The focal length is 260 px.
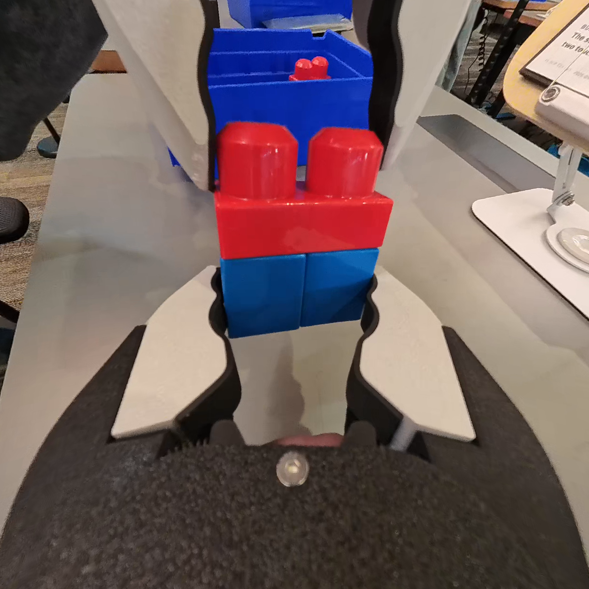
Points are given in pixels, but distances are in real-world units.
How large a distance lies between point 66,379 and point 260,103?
306 millimetres

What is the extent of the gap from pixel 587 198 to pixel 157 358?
582 millimetres

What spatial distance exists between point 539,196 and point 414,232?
223 mm

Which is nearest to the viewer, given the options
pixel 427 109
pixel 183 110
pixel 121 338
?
pixel 183 110

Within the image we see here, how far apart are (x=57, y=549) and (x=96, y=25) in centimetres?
25.5

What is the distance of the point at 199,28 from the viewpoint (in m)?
0.060

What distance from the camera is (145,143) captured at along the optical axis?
0.367 meters

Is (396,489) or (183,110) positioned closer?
(396,489)

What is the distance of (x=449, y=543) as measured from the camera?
42 millimetres

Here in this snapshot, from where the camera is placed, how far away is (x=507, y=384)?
21.2 centimetres

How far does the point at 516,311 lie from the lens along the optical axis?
0.254 meters

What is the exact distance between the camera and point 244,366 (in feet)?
0.667

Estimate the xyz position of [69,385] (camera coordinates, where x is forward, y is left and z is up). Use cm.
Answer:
(18.6, 15.9, -6.4)

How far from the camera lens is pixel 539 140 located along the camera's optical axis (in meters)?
2.015

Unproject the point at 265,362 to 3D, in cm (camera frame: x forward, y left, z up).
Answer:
(20.6, 2.3, -5.3)

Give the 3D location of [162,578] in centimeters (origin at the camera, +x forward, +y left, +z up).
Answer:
(3.9, 1.9, -4.1)

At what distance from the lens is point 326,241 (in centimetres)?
9.6

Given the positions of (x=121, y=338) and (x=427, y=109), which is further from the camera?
(x=427, y=109)

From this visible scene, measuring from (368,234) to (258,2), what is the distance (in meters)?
0.841

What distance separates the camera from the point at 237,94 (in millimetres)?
258

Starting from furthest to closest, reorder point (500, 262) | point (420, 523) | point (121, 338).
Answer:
point (500, 262), point (121, 338), point (420, 523)

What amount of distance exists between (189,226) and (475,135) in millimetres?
533

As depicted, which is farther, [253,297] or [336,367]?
[336,367]
